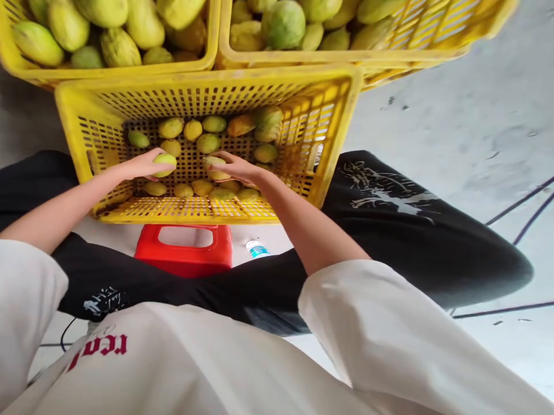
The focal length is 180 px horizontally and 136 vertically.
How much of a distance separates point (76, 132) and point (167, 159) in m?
0.187

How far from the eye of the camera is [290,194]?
317 millimetres

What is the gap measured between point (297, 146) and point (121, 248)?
73.2 centimetres

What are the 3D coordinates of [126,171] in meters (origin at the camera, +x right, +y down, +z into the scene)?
(-0.231, -0.083, 0.232)

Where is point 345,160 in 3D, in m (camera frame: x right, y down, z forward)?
(0.133, -0.138, 0.521)

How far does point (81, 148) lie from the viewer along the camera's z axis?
0.732ft

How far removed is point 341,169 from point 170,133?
42.3 centimetres

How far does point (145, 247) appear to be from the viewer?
0.364 m

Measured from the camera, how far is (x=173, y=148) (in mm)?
436

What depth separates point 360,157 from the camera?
20.01 inches

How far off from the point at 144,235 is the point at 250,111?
1.674 ft

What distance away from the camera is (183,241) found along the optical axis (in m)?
0.628

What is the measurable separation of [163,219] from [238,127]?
14.81 inches

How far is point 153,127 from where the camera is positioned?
43.6cm

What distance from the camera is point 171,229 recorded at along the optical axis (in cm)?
60.3

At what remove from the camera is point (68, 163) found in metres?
0.225

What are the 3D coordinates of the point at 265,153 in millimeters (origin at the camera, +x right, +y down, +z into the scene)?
(-30, -200, 550)

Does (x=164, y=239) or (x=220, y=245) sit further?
(x=164, y=239)

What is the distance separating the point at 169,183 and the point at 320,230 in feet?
1.540
